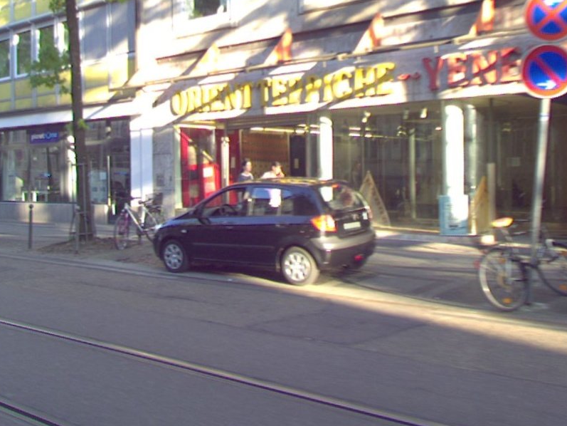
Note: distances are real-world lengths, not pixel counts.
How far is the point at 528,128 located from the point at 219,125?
7998 millimetres

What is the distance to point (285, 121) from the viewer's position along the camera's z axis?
16969 mm

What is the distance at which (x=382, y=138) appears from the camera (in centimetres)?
2514

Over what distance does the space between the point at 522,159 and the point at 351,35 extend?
21.1ft

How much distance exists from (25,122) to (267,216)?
14.6 metres

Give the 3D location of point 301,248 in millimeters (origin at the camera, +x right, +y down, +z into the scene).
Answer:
(236, 475, 10030)

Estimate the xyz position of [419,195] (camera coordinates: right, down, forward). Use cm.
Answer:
(379, -50, 2036)

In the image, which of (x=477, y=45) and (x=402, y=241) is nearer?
(x=477, y=45)

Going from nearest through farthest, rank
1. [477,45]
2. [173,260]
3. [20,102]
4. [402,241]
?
[173,260] → [477,45] → [402,241] → [20,102]

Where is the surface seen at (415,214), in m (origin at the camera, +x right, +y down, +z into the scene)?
(3.46, 0.02, 19.14)

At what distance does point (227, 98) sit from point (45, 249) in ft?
18.2

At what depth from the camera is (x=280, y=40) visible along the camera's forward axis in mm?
15771

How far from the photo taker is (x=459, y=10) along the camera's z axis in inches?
535

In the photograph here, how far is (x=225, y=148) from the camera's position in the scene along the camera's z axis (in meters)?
18.3

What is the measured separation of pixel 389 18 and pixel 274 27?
2953 mm

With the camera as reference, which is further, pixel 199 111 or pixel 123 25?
pixel 123 25

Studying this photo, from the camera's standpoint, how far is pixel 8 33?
23.1m

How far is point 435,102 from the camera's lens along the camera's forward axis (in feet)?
47.2

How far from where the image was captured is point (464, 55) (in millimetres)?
13499

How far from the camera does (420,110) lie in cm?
1422

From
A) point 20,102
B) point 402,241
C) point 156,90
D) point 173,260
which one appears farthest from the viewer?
point 20,102

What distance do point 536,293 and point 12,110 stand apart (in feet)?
62.9
